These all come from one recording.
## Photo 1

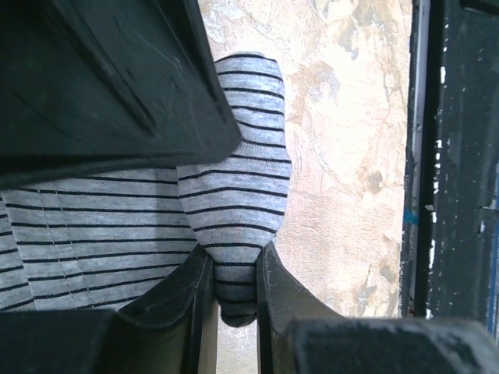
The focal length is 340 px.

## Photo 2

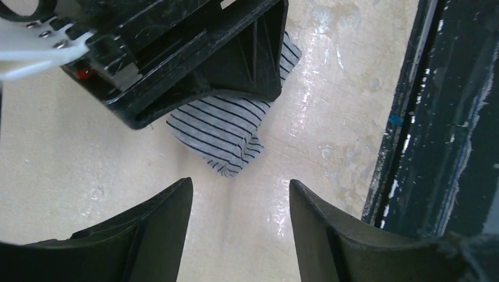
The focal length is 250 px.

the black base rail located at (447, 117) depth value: 24.3 centimeters
